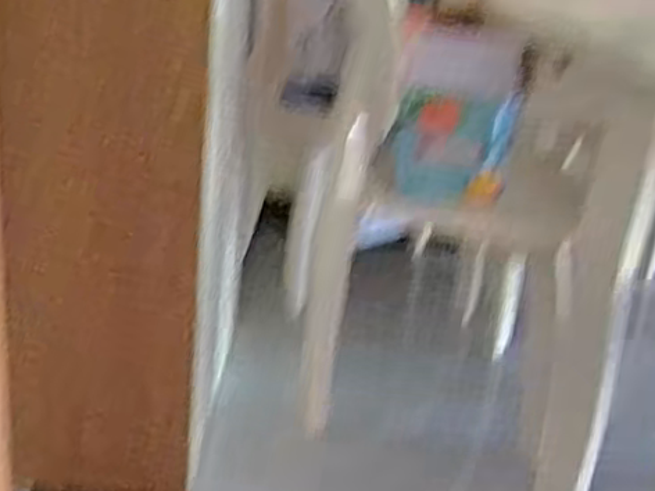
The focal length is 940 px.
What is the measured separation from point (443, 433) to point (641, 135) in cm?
98.6

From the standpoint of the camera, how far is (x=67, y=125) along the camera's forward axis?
1.090m

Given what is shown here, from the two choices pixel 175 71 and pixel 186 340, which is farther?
pixel 186 340

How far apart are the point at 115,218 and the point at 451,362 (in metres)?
1.137

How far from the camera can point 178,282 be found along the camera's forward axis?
1.225 meters

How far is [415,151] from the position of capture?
1.479 meters

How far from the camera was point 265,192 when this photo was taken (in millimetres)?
2065

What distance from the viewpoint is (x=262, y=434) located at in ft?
5.372

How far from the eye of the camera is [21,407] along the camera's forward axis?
1.140 metres

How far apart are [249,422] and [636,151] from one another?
0.804 m

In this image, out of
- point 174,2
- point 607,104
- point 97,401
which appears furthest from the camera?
point 607,104

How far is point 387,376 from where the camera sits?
226.7cm

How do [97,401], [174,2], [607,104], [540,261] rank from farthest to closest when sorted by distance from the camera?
[540,261] > [607,104] > [97,401] > [174,2]

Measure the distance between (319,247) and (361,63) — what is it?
0.309m

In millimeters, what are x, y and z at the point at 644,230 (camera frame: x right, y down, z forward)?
(443, -20, 1317)

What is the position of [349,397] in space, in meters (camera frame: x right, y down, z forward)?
(0.053, 0.375, 2.311)

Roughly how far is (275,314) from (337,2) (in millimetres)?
643

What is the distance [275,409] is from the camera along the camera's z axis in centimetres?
163.6

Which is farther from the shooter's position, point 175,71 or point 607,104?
point 607,104

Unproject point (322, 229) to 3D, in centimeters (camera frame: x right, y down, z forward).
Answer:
(-0.8, -2.6, 154.3)

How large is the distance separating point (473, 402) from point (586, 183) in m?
0.780

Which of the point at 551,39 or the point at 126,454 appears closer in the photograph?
the point at 126,454

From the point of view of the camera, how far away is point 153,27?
108.8 cm
